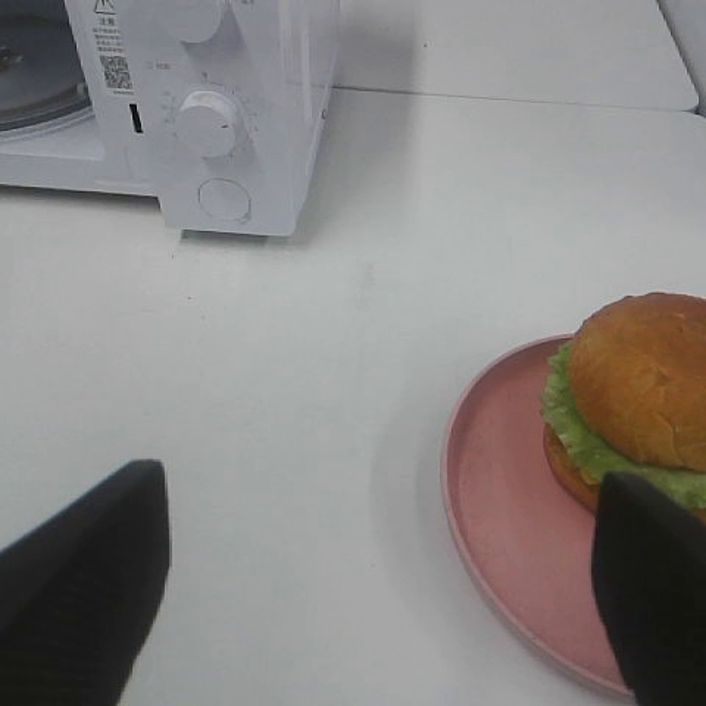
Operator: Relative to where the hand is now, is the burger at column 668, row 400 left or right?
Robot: Right
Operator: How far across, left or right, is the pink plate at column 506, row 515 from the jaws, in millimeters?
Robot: Right: 65 mm
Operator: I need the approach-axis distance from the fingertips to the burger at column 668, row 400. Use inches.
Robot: Approx. 7.6 in
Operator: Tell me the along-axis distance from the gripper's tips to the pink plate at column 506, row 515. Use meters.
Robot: Approx. 0.218 m
